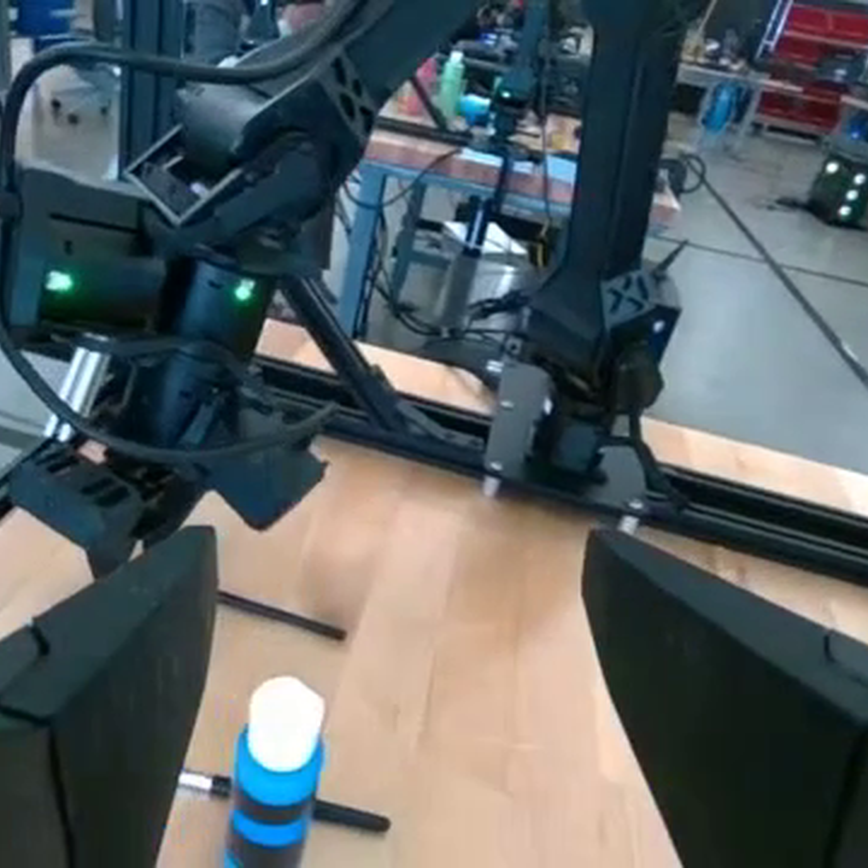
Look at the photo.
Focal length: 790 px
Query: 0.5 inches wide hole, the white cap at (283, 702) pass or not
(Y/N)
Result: N
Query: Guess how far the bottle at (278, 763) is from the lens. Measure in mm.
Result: 285 millimetres, roughly.
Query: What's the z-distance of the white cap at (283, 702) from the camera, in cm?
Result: Maybe 28.6 centimetres.
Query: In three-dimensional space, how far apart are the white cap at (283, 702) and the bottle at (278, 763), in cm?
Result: Somewhere around 2.2 centimetres.
